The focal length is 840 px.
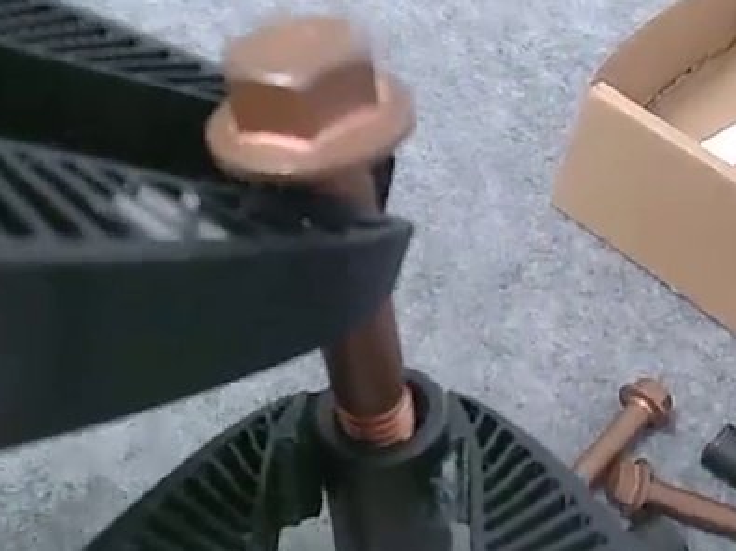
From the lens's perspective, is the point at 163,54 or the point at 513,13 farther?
the point at 513,13

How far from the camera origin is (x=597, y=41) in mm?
432

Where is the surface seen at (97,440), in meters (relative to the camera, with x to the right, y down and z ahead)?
(-0.093, 0.057, 0.301)

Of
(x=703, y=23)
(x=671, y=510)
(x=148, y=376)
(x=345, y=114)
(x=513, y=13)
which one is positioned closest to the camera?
(x=148, y=376)

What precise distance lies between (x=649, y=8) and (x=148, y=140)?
1.358ft

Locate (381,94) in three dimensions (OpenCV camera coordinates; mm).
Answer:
(1, -21, 96)

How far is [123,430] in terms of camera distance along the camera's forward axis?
0.996 ft

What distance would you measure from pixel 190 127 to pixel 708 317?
11.29 inches

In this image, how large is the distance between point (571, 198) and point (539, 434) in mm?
104

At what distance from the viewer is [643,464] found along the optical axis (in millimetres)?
285

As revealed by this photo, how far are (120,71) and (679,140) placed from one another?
24.3 cm

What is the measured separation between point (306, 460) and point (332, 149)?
0.050 metres

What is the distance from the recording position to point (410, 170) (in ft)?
1.235

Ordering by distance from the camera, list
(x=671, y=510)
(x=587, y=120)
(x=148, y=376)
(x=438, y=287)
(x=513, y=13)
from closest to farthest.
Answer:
(x=148, y=376)
(x=671, y=510)
(x=587, y=120)
(x=438, y=287)
(x=513, y=13)

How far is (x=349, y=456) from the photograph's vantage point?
0.117 m

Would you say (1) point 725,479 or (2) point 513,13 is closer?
(1) point 725,479

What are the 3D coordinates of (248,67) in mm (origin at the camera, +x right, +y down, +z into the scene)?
(-12, -22, 88)

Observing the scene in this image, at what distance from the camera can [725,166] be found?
287 mm

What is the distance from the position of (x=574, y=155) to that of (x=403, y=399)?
9.49 inches

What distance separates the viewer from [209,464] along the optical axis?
11.0cm

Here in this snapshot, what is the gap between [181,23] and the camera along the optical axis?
42.5 cm

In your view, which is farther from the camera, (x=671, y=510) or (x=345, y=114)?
(x=671, y=510)

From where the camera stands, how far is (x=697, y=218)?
30.2 cm
